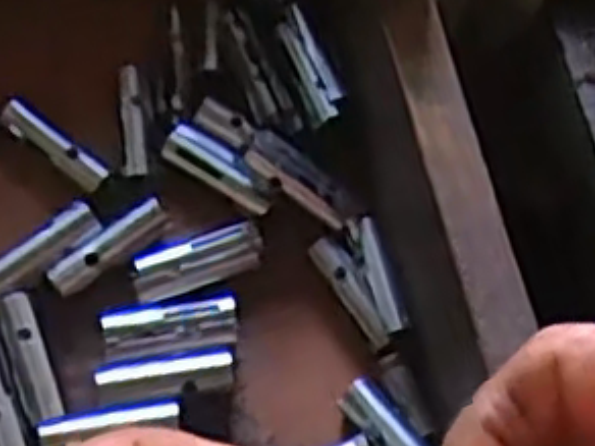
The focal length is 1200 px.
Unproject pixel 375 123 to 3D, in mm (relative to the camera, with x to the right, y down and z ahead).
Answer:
(24, -30, 359)

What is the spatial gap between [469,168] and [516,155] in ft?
0.218

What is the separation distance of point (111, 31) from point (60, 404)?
11.9cm

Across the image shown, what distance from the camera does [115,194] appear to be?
35.1cm

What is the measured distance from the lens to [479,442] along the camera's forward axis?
0.787 feet

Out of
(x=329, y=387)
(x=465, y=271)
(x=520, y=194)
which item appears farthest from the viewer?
(x=520, y=194)

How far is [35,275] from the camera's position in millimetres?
339

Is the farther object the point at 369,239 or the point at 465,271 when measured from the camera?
the point at 369,239

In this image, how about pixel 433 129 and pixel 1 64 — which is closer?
pixel 433 129

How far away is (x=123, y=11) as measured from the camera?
37.8 centimetres

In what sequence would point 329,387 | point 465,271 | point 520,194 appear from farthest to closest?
1. point 520,194
2. point 329,387
3. point 465,271

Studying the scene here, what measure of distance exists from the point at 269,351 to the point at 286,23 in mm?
101

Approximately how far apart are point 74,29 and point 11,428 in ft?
0.414

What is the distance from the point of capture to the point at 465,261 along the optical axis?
1.007ft

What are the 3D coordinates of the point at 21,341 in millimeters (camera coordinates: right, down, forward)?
(-74, 32, 328)

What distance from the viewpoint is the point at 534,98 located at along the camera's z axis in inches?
14.61

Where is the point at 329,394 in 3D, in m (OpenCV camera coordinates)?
(0.009, 0.049, 0.342)

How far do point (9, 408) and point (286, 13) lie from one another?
0.143 meters

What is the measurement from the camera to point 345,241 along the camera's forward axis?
0.354m

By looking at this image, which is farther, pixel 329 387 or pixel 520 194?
pixel 520 194

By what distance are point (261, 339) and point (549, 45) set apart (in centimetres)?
12.5

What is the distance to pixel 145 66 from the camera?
1.213ft

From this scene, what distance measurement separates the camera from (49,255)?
0.341m
